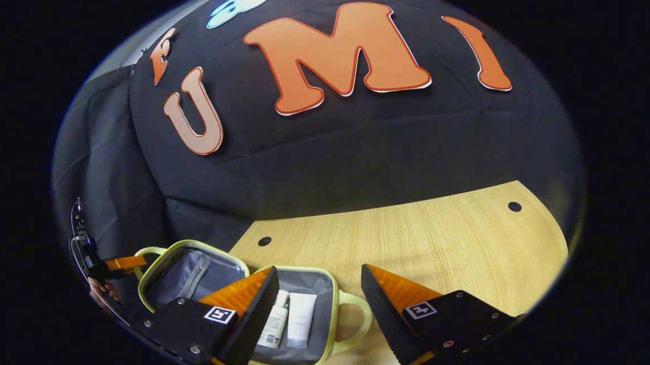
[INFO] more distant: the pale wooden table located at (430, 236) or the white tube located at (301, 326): pale wooden table
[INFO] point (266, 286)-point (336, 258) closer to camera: point (266, 286)
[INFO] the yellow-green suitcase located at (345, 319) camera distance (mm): 242
